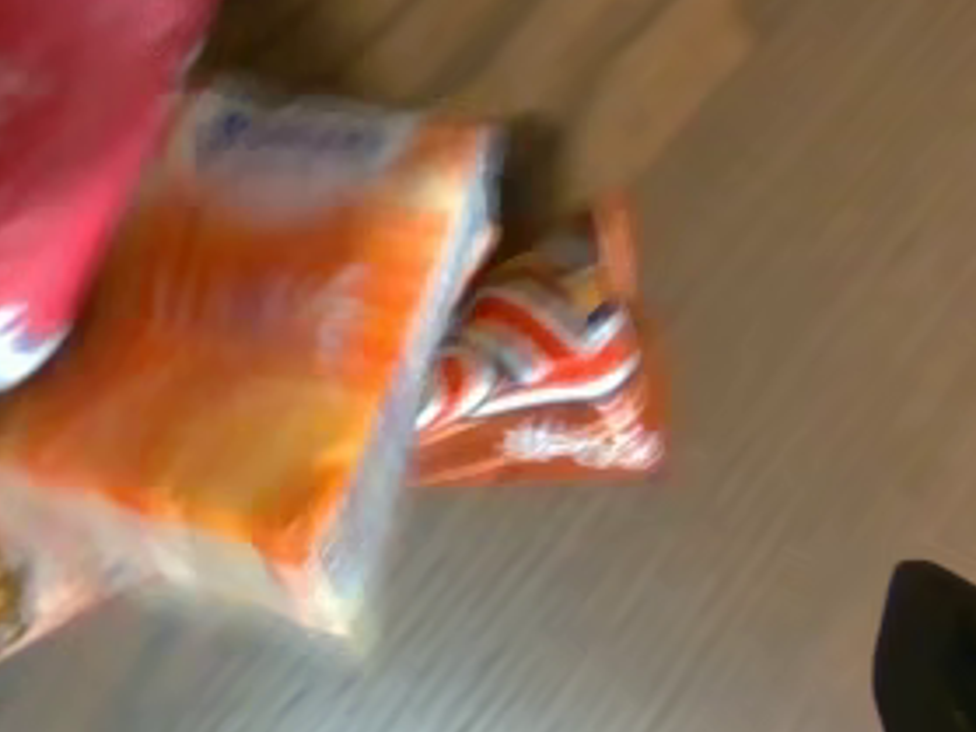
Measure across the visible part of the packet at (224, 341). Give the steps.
Real size ≈ 7.2 cm
Opposite edges: (145, 579), (304, 104)
Size in pixels = √((304 - 145)² + (579 - 104)²) = 501 px
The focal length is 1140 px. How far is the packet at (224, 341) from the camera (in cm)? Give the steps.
Distance from the camera = focal length × real size / size in pixels = 1140 × 7.2 / 501 = 16.4 cm
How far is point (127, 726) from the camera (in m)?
0.20
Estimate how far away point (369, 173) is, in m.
0.16
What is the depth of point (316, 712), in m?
0.21
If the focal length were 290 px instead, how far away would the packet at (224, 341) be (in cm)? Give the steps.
Distance from the camera = focal length × real size / size in pixels = 290 × 7.2 / 501 = 4.2 cm
